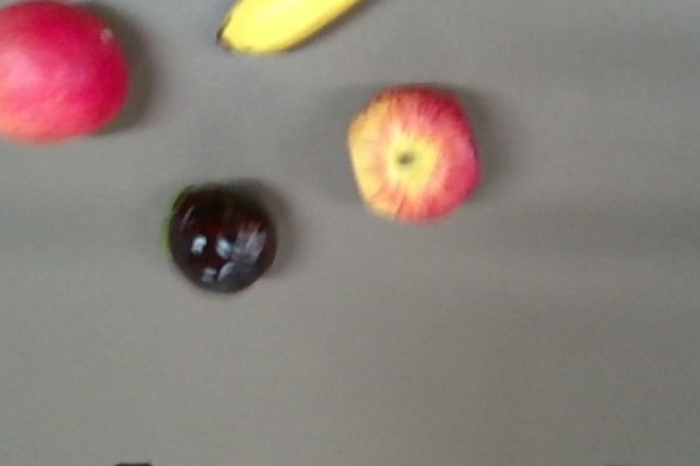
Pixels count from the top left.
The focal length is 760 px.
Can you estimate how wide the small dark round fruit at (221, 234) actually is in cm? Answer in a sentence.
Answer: A gripper closing on the small dark round fruit at (221, 234) needs an opening of about 5.7 cm.
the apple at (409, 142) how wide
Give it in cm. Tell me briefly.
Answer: Width-wise, the apple at (409, 142) comes in at 6.1 cm.
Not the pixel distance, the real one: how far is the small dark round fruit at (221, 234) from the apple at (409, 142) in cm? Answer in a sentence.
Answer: The segment joining the small dark round fruit at (221, 234) and the apple at (409, 142) has a length of 11.6 cm.
